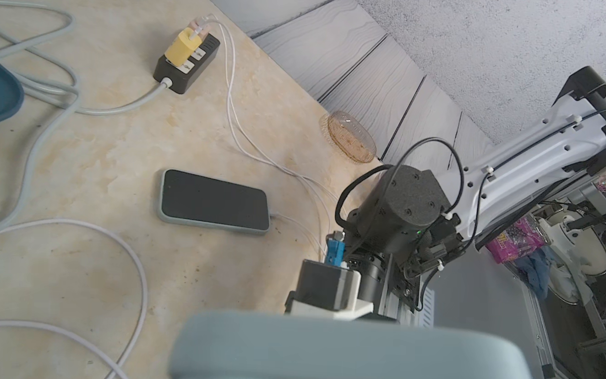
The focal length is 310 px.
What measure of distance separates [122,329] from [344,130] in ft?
1.811

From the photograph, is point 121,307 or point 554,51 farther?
point 554,51

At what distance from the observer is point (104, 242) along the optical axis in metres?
0.346

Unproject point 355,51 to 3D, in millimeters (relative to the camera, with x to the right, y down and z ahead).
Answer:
(132, -314, 729)

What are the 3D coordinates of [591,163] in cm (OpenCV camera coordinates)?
(33.5, -2.8, 32.1)

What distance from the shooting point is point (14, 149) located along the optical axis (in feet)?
1.138

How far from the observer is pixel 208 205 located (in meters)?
0.425

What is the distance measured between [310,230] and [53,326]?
1.048ft

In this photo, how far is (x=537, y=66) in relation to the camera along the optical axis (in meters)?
0.682

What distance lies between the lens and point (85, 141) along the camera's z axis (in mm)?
389

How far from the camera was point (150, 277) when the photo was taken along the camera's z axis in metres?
0.350

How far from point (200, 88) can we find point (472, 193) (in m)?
0.449

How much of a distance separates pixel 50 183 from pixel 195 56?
10.98 inches

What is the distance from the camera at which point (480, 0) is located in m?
0.638

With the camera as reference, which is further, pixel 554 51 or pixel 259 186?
pixel 554 51

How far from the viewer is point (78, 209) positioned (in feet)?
1.146

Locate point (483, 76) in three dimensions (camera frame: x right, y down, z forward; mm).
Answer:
(467, -273, 741)

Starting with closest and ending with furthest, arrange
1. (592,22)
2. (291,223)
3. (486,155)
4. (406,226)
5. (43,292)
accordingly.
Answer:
1. (406,226)
2. (43,292)
3. (486,155)
4. (291,223)
5. (592,22)

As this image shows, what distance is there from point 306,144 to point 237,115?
0.147m

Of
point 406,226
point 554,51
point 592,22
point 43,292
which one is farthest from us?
point 554,51

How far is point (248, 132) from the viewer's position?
1.797 feet

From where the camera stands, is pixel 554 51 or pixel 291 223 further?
pixel 554 51

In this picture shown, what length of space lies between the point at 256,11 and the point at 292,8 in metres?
0.087
